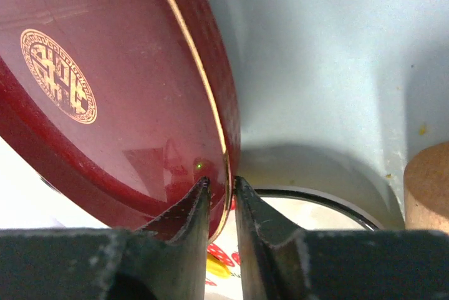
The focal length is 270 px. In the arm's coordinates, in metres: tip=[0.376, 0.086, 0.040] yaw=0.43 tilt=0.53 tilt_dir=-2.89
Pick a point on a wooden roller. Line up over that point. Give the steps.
Wooden roller: pixel (443, 190)
Going straight down, the gripper lands at: (243, 152)
Gap right in the image ≈ 0.082 m
Gap up in the image ≈ 0.049 m, after correcting for the viewing angle (in raw pixels, the point is below the landing spot)
Image right, in the arm's axes = (cos(yaw), sin(yaw)) = (cos(0.43), sin(0.43)) = (0.909, 0.417)
Image up, in the arm's axes = (-sin(yaw), cos(yaw)) = (-0.417, 0.909)
Move = gap right × image right + gap up × image up = 0.082 × (0.909, 0.417) + 0.049 × (-0.417, 0.909) = (0.054, 0.079) m
New position = tip + move = (0.376, 0.086) + (0.054, 0.079) = (0.430, 0.165) m
Length of the move = √(0.054² + 0.079²) = 0.096 m
Lined up before the move (within 0.02 m)? 0.096 ≥ 0.02, so no
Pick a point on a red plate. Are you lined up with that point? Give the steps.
Red plate: pixel (95, 79)
Going straight down, the gripper lands at: (243, 152)
Gap right in the image ≈ -0.106 m
Gap up in the image ≈ 0.025 m
Image right, in the arm's axes = (cos(yaw), sin(yaw)) = (cos(0.43), sin(0.43)) = (0.909, 0.417)
Image up, in the arm's axes = (-sin(yaw), cos(yaw)) = (-0.417, 0.909)
Move = gap right × image right + gap up × image up = -0.106 × (0.909, 0.417) + 0.025 × (-0.417, 0.909) = (-0.107, -0.021) m
New position = tip + move = (0.376, 0.086) + (-0.107, -0.021) = (0.269, 0.065) m
Length of the move = √((-0.107)² + (-0.021)²) = 0.109 m
Lined up (within 0.02 m)? 0.109 ≥ 0.02, so no
